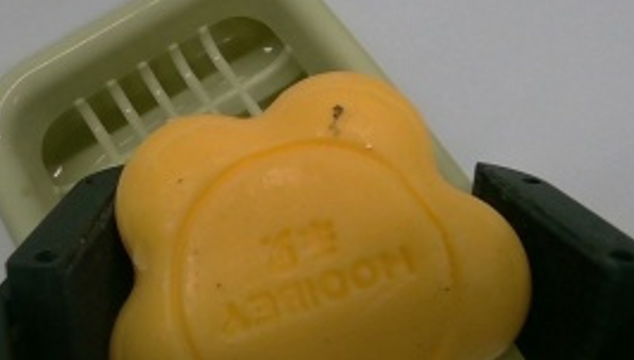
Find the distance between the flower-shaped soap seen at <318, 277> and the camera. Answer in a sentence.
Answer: It's roughly 6.6 cm from the lens.
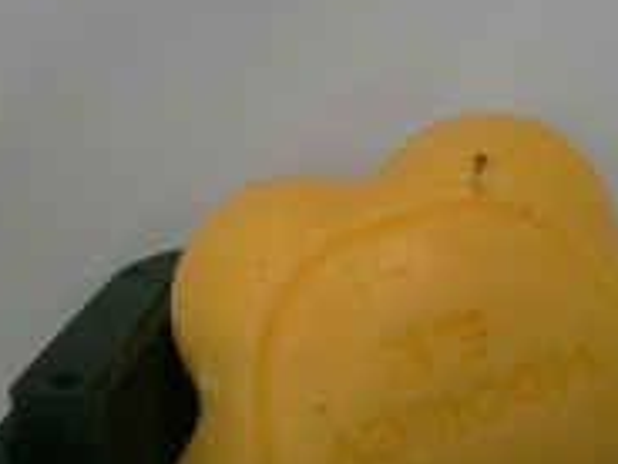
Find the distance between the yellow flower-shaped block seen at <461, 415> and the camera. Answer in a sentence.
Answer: It's roughly 6.2 cm from the lens.
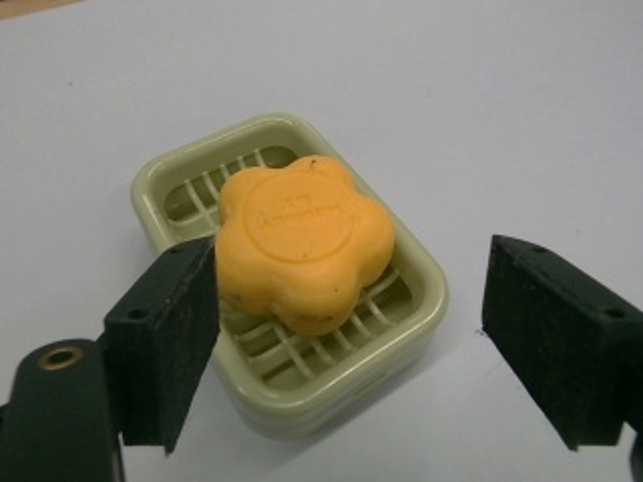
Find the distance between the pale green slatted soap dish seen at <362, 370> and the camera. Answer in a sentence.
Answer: It's roughly 14.0 cm from the lens.
